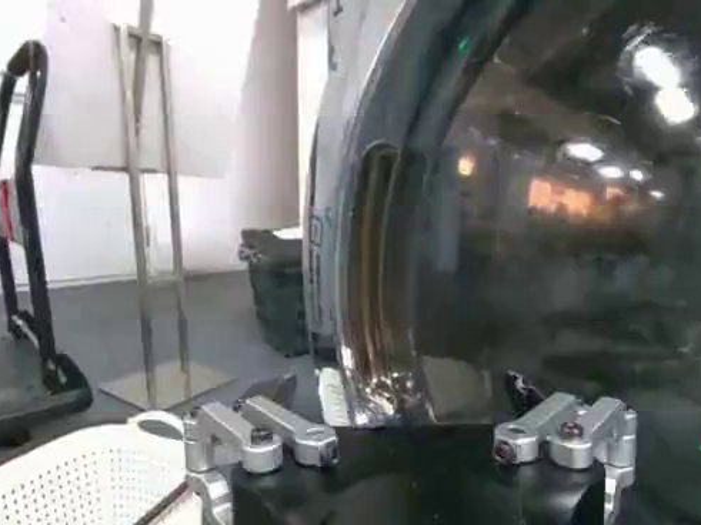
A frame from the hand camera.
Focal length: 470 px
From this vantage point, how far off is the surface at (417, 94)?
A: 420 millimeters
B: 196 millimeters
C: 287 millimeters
C: 287 millimeters

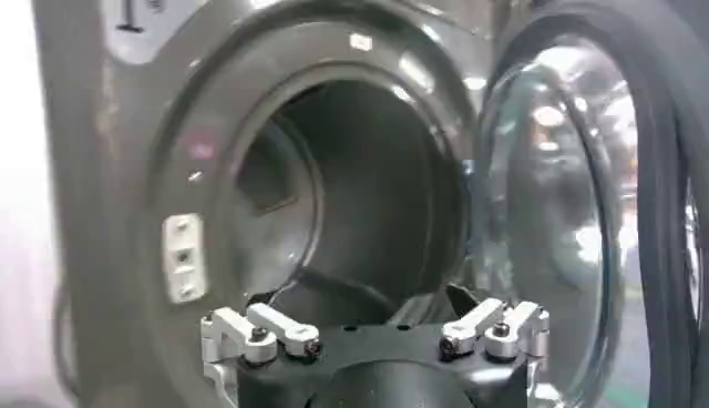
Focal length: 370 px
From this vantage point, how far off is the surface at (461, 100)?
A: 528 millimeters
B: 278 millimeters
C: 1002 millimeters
A: 528 millimeters

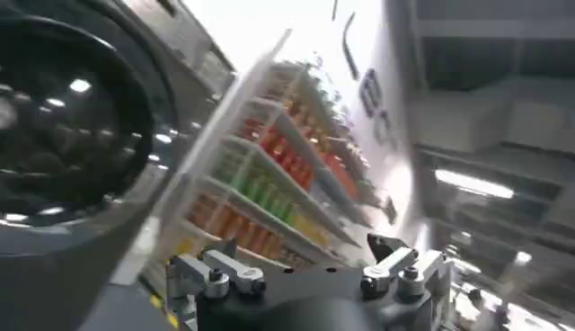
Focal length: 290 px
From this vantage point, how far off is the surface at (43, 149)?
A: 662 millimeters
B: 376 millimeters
A: 662 millimeters

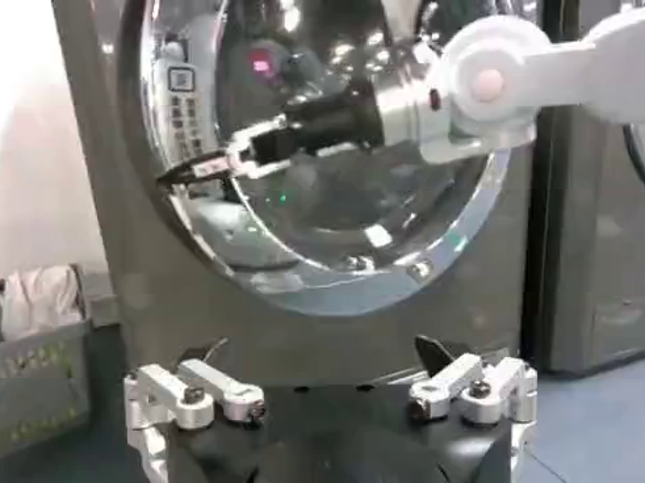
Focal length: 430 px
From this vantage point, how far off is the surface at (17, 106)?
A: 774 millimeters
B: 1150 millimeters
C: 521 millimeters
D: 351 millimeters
B: 1150 millimeters

